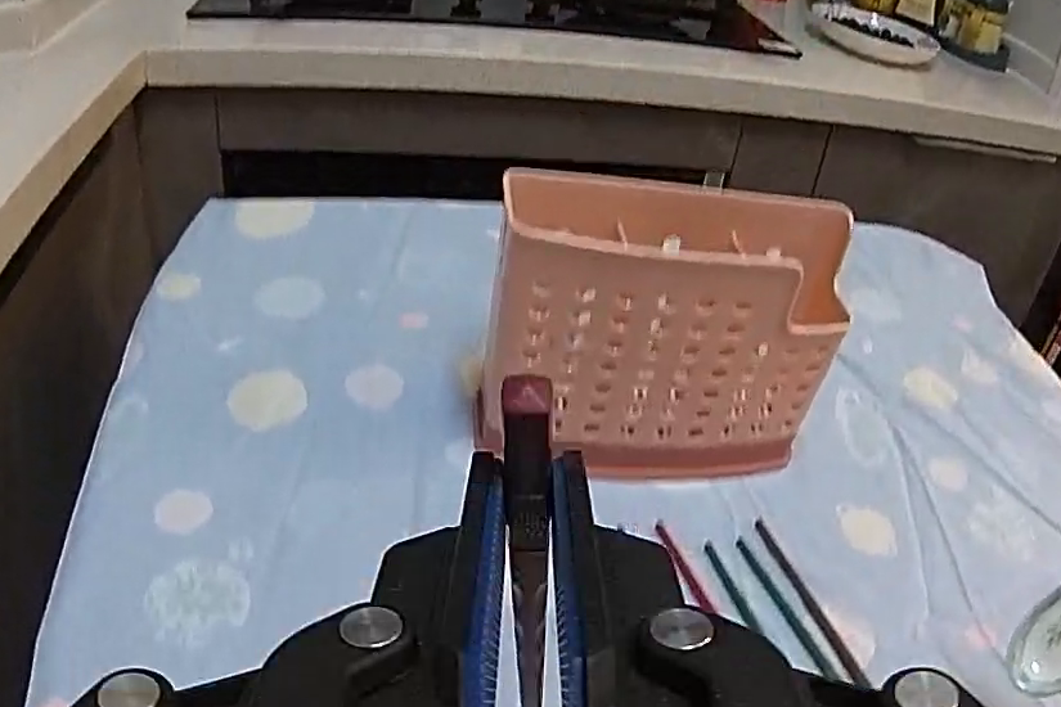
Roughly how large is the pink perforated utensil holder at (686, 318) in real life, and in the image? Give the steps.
True size ~ 15.9 cm
Opposite edges: (650, 476), (683, 185)
Apparent size = sqrt((683 - 650)**2 + (476 - 185)**2) = 293 px
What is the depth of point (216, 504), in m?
0.364
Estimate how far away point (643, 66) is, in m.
0.831
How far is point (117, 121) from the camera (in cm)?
71.7
